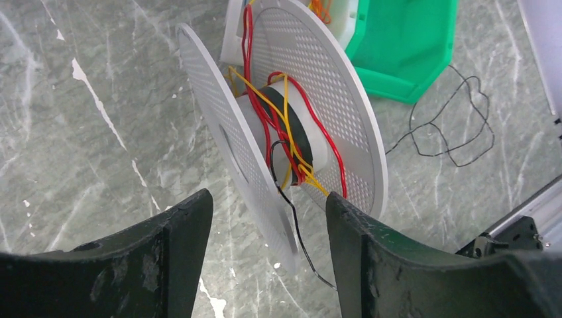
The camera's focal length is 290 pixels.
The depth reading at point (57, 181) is 0.279 m.
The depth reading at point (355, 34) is 0.279 m.
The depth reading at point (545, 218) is 0.470 m.
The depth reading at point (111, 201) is 0.293 m.
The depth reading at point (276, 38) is 0.205 m.
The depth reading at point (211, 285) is 0.324 m.
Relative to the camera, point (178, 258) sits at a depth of 0.099 m.
